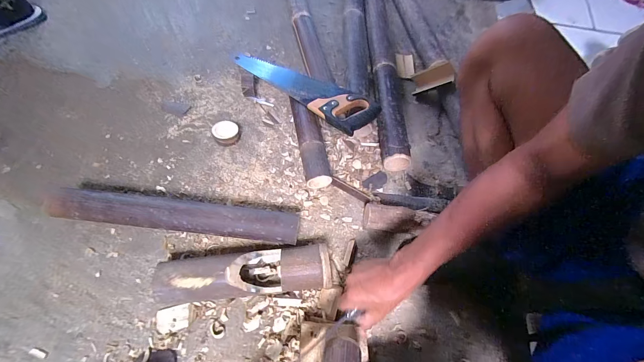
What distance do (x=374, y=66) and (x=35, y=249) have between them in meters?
0.861

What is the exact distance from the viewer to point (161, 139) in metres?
0.679

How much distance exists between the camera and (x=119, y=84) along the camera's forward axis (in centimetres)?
75.3

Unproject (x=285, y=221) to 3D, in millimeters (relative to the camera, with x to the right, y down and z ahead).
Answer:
(-71, 78, 545)

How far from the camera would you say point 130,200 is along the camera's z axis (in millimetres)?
540

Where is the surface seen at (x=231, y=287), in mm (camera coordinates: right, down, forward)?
(-158, 187, 495)

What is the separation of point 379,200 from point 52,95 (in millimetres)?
857

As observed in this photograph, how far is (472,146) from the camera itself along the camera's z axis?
0.462m

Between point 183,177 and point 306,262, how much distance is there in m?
0.348

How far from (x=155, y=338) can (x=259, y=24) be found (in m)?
0.861

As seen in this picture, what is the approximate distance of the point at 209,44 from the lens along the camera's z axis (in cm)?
84.3

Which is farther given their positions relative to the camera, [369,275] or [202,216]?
[202,216]

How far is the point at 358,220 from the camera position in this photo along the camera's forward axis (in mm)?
623

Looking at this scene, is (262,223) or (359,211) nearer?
(262,223)

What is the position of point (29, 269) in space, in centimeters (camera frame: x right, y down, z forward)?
(-54.2, 16.5, 52.2)

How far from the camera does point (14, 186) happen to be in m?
0.587

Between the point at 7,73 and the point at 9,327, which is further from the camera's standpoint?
the point at 7,73

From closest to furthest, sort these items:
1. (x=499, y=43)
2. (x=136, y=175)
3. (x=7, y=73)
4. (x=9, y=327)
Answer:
(x=499, y=43) → (x=9, y=327) → (x=136, y=175) → (x=7, y=73)

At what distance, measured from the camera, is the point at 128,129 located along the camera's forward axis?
0.687 meters

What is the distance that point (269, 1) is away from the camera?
3.025ft

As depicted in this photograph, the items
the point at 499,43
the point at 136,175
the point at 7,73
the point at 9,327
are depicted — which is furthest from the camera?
the point at 7,73

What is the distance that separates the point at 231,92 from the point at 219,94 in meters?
0.031

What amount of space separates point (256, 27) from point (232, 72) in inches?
7.72
